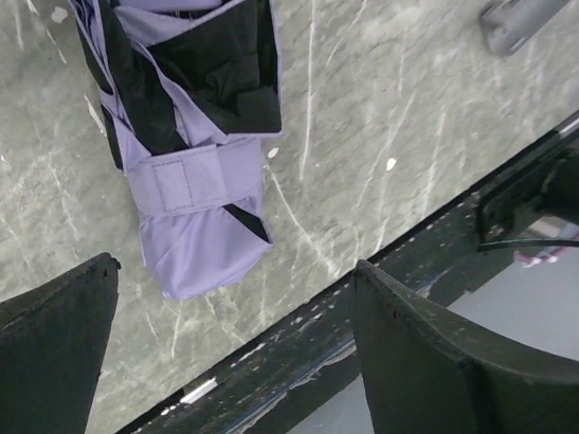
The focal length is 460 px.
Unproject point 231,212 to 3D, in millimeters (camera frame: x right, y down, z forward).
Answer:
(-29, -2, 227)

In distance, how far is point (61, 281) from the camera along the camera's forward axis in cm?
11.1

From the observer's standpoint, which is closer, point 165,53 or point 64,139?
point 165,53

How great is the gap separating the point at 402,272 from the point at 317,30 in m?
0.235

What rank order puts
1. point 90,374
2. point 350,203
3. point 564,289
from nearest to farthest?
1. point 90,374
2. point 350,203
3. point 564,289

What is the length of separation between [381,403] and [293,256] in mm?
228

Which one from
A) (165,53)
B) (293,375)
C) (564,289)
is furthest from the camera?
(564,289)

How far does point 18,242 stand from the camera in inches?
9.07

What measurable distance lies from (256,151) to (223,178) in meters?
0.025

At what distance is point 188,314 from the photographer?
12.29 inches

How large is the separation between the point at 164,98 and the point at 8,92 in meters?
0.080

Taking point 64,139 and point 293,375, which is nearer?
point 64,139

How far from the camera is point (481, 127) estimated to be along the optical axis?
0.395 meters

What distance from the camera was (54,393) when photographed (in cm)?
9.7

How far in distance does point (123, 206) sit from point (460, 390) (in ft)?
0.725

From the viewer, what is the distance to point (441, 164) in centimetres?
38.7

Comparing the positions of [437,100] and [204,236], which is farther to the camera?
[437,100]

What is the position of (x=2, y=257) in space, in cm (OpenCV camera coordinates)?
(-15.2, 2.2, 22.9)

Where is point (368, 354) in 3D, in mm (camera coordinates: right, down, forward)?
(22, 38, 128)

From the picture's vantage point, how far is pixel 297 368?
398 millimetres

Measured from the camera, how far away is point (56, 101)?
0.700 ft

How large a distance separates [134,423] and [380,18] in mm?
329

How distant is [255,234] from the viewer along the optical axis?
0.226 m
